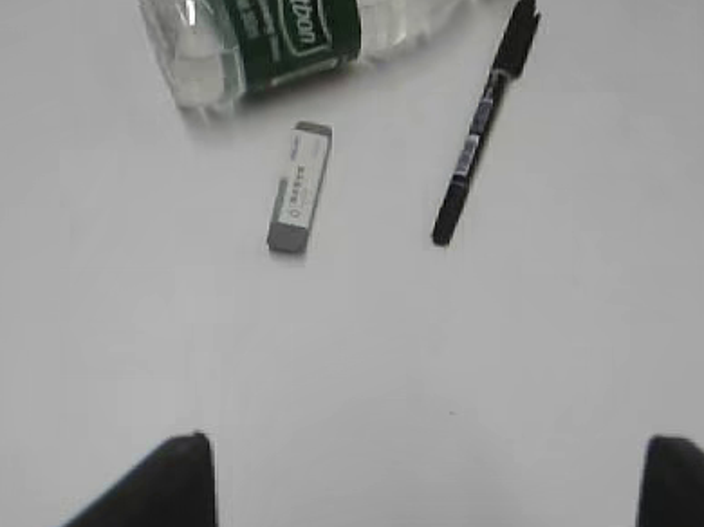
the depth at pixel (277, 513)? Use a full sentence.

Seen from the camera, pixel (277, 513) lies at a depth of 0.328 metres.

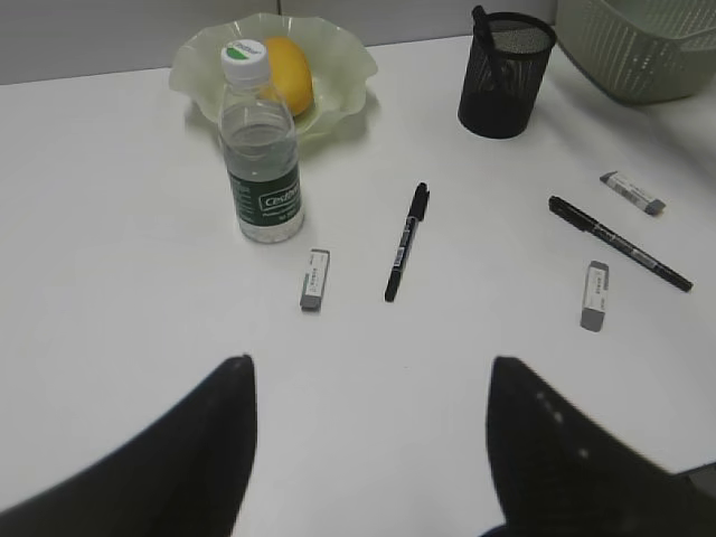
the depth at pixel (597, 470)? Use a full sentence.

Seen from the camera, pixel (597, 470) lies at a depth of 0.076 metres.

